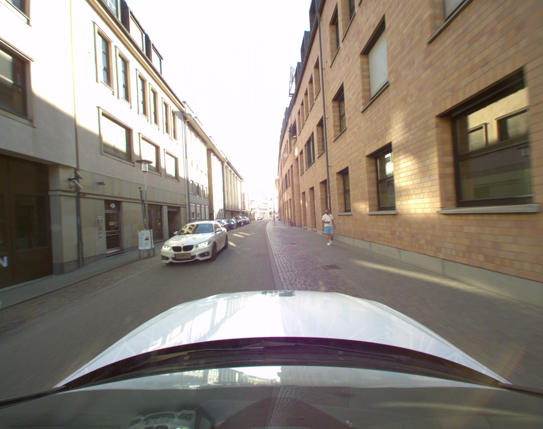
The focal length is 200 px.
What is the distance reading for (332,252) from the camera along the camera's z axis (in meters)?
7.75

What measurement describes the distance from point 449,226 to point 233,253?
23.0ft

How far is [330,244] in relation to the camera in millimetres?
9575

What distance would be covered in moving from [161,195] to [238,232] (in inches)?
287

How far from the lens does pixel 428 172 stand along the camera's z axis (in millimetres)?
4753

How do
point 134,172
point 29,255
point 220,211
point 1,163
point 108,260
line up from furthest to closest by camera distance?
point 220,211
point 134,172
point 108,260
point 29,255
point 1,163

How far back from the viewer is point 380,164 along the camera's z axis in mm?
7568

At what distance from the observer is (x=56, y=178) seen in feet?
25.5

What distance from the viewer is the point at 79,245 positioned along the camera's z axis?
8370 mm

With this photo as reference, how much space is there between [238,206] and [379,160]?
45280 mm

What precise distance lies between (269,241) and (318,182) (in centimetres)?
523

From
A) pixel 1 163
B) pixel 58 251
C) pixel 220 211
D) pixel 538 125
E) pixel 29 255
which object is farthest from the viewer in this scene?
pixel 220 211

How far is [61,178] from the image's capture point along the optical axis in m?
7.84

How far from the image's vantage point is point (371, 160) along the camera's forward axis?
755 centimetres

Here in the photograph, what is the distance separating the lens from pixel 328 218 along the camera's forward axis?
9.74 m

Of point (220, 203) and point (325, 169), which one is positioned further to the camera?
point (220, 203)

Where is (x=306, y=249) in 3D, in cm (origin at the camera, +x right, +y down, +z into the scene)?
(137, 159, 895)

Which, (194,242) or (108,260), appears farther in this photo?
(108,260)

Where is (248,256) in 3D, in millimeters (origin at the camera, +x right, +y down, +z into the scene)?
(-1005, 1632, 7730)

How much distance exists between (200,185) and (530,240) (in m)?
24.6

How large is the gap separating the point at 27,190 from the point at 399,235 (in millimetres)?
12325

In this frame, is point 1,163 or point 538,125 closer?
point 538,125

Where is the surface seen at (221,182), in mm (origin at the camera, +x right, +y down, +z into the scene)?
(-9347, -5221, 35543)
